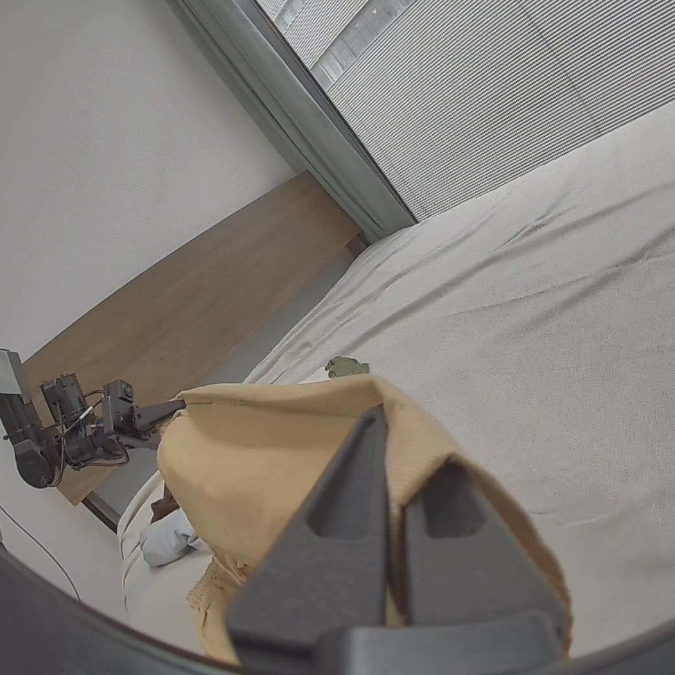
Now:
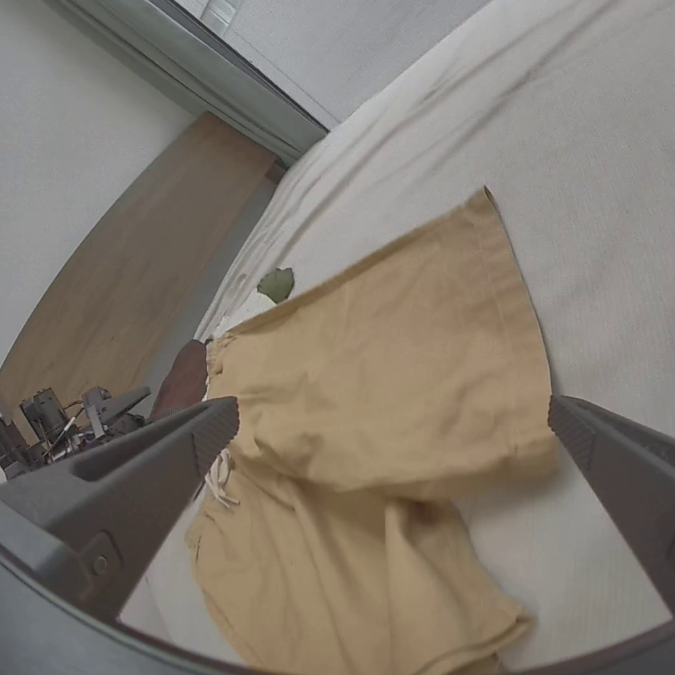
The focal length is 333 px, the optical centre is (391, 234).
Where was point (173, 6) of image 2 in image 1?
[299, 66]
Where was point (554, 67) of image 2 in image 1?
[670, 249]
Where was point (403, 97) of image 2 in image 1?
[504, 217]
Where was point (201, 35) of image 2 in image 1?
[320, 100]
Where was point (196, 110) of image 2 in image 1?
[297, 167]
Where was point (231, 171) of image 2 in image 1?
[316, 233]
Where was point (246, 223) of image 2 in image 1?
[317, 286]
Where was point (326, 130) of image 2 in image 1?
[414, 218]
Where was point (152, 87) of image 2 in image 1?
[262, 133]
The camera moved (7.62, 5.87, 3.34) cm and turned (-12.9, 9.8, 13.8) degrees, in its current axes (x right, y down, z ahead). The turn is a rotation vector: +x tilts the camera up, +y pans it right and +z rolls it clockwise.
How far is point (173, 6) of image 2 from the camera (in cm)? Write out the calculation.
Same point in image 1: (299, 66)
Lens distortion: too large to triangulate
Depth by eye ≈ 108.5 cm
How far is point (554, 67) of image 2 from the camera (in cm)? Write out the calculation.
Same point in image 1: (670, 249)
Lens distortion: too large to triangulate
Depth by eye ≈ 34.2 cm
